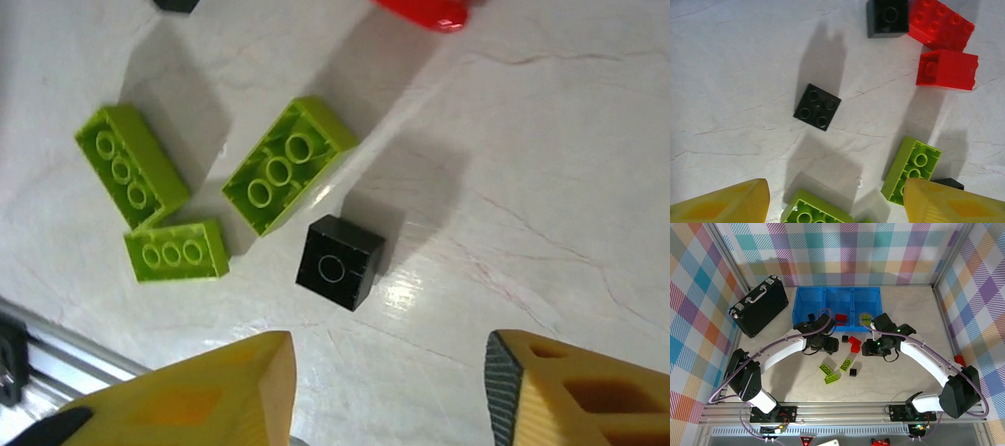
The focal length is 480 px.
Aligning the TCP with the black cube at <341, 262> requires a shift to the left.
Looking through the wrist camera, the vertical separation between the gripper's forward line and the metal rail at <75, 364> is 0.21 metres down.
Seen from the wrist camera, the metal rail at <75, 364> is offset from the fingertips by 0.23 metres to the left.
